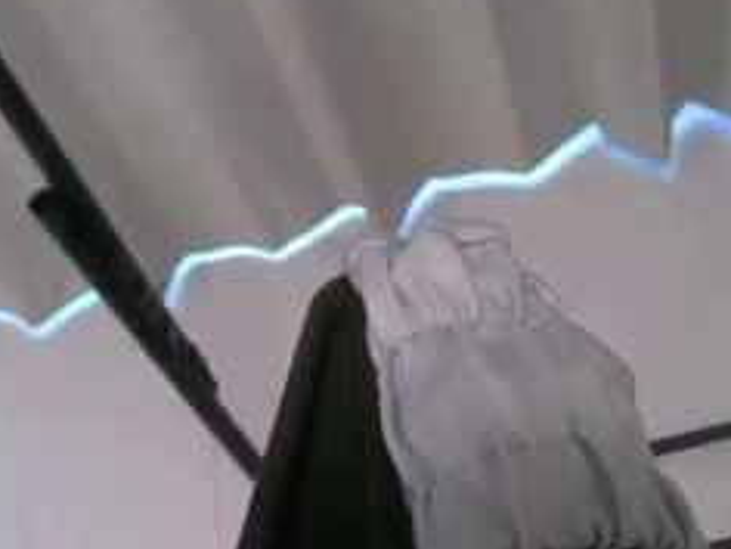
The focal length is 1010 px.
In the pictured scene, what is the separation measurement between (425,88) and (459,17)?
13.3 cm

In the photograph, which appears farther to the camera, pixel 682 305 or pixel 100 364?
pixel 100 364

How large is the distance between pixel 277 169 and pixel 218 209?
0.398 feet

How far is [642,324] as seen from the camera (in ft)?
4.58

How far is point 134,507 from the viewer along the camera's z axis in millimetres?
1422

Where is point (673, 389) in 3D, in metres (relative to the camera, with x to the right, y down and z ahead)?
(0.400, 0.151, 1.325)

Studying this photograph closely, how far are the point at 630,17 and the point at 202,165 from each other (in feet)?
2.08

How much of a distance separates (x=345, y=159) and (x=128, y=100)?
32.0 centimetres

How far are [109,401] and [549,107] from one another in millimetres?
807

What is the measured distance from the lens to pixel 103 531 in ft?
4.63

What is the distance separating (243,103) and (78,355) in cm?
51.5

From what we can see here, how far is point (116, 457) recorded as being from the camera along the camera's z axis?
58.26 inches

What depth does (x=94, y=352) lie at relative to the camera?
1.62m

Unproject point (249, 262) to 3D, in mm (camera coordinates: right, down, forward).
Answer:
(-189, -18, 1644)

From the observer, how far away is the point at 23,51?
1295 mm

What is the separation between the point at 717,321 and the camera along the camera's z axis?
53.98 inches

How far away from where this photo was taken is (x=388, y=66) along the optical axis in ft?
4.70

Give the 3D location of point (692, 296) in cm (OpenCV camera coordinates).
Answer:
(44.7, 3.2, 140.4)

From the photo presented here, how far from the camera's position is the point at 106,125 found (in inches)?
56.44
